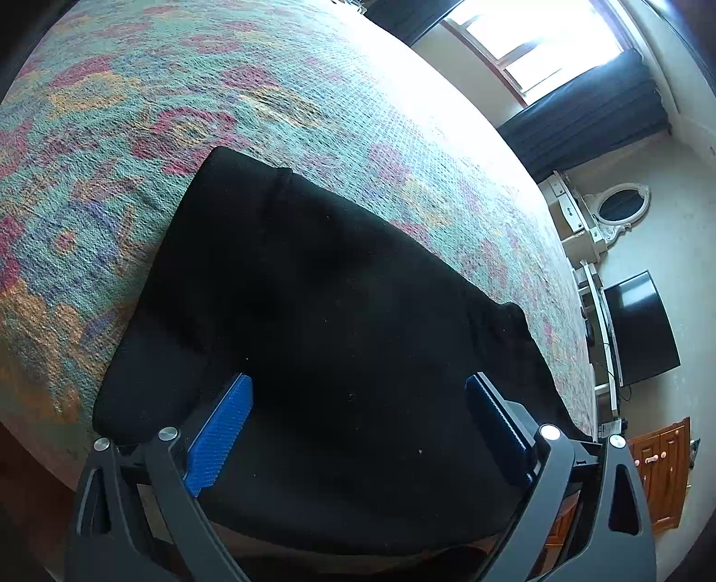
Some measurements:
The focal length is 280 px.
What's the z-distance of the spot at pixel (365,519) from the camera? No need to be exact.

105 mm

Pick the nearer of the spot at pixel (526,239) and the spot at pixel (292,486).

the spot at pixel (292,486)

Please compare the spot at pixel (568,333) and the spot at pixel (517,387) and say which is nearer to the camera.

the spot at pixel (517,387)

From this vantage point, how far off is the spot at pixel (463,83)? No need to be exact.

2093 mm

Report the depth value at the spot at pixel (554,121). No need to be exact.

1915 mm

